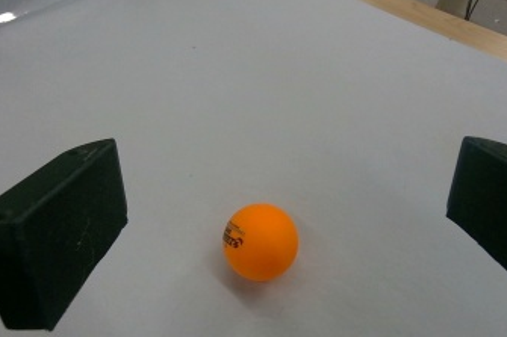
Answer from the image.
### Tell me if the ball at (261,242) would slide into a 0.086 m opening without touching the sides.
Yes

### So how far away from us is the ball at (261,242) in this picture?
Around 0.159 m

